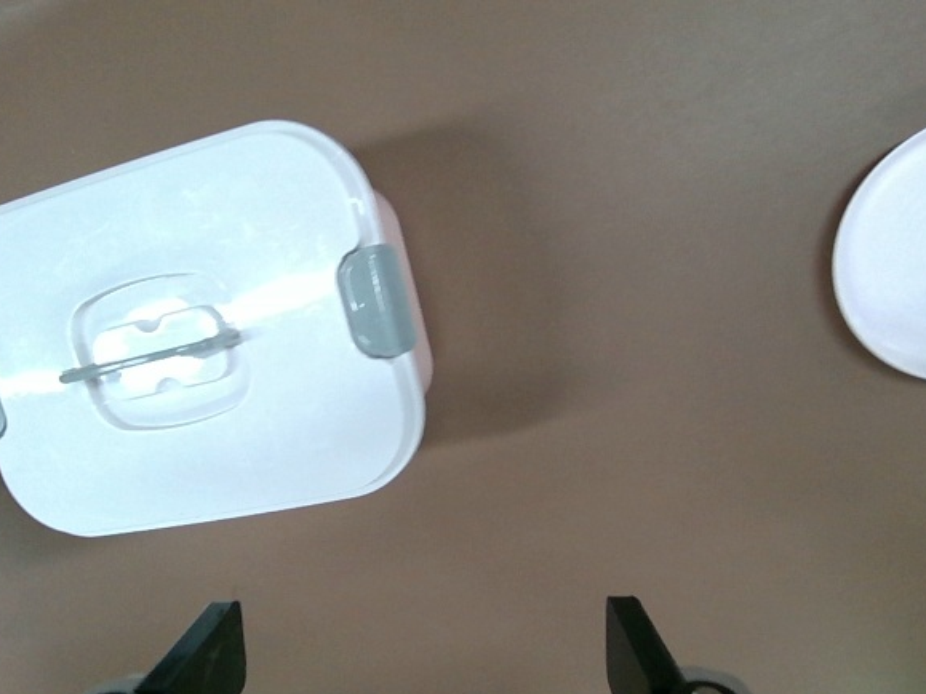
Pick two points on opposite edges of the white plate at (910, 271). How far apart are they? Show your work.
Actual span ≈ 15.9 cm
Edge pixels: (902, 143), (902, 371)
Apparent span = 371 - 143 = 228 px
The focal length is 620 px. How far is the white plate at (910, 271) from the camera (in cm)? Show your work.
Depth = focal length * actual span / apparent span = 620 * 15.9 / 228 = 43.2 cm
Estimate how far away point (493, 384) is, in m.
0.525
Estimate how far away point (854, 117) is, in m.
0.431
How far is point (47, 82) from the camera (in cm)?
54.3
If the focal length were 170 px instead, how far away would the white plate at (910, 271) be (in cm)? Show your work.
Depth = focal length * actual span / apparent span = 170 * 15.9 / 228 = 11.9 cm
